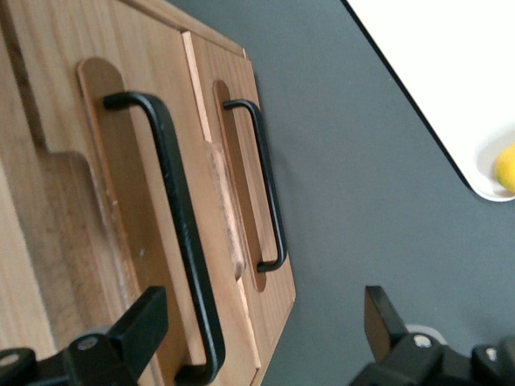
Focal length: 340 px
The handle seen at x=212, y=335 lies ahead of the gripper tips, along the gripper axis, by 2.5 cm.
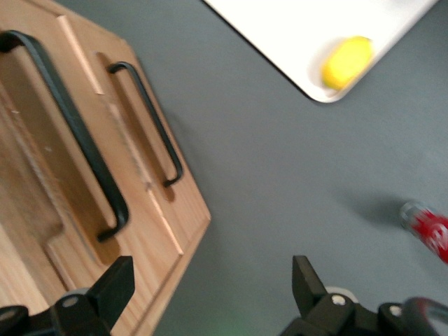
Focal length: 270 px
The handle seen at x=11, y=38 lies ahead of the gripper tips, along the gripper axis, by 5.1 cm.
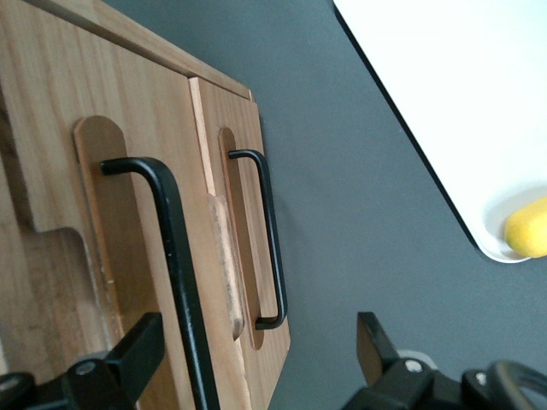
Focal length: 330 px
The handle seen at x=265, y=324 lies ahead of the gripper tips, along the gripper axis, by 14.7 cm.
